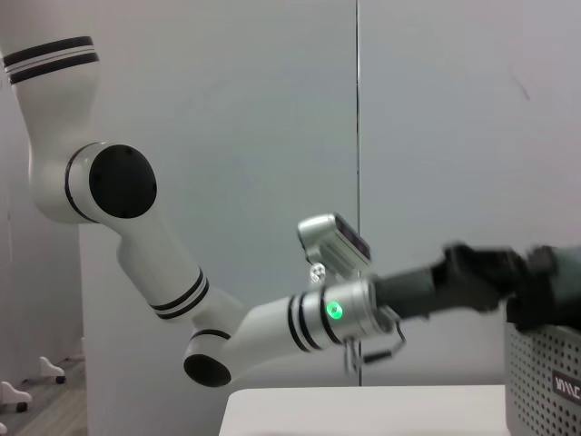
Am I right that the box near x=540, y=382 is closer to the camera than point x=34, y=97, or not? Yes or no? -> no
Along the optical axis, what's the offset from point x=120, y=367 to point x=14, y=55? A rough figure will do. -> -41 cm
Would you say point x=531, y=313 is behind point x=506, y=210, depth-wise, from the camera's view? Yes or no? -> no
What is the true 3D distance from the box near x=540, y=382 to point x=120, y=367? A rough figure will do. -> 57 cm
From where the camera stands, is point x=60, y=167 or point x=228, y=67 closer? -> point x=60, y=167
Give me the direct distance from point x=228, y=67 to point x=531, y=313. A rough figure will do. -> 52 cm
